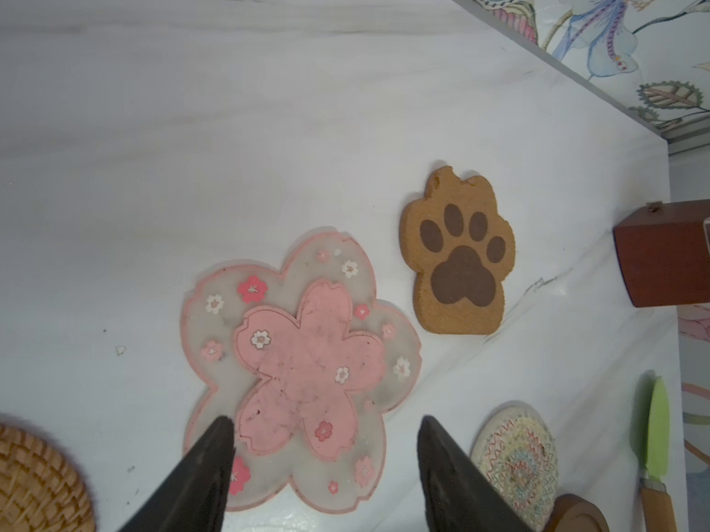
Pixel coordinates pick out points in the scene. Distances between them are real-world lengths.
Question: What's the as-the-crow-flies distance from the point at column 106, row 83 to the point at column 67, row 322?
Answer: About 10.9 cm, straight-line.

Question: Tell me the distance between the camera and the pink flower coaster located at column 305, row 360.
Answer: 18.4 cm.

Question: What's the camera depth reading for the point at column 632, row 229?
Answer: About 36.6 cm from the camera.

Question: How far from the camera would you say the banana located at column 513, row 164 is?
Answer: I can't answer that: there isn't a banana in the photo.

